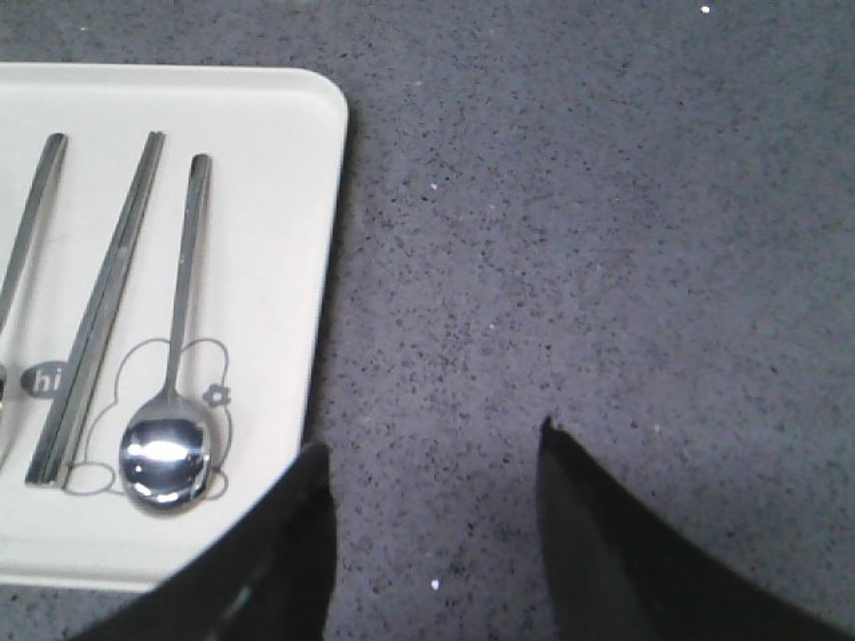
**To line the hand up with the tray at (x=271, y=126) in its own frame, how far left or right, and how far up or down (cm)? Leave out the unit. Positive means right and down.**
[-8.6, -3.7]

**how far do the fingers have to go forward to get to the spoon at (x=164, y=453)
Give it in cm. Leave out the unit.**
12.6

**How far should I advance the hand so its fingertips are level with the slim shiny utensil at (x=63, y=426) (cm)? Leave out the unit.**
13.9

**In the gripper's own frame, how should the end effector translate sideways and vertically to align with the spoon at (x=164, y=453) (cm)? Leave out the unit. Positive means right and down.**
[-10.6, 7.6]

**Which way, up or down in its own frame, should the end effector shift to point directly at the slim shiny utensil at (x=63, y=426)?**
down

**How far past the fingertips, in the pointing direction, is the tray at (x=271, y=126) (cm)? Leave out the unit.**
26.6

